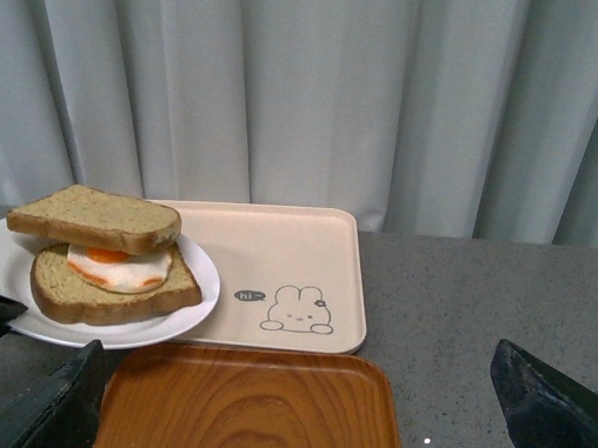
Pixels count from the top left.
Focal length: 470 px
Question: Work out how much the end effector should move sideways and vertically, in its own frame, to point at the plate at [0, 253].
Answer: 249 mm left / 159 mm down

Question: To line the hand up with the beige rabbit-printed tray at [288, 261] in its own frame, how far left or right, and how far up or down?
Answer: 33 mm right / 212 mm down

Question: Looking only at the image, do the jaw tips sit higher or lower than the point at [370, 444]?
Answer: Higher

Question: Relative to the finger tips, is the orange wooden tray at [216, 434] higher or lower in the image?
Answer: Lower

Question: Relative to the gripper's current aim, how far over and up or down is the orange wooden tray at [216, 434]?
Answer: 35 mm left / 223 mm down

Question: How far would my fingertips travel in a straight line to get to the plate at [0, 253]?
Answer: 425 mm

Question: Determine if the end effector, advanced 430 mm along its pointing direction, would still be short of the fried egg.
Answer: No

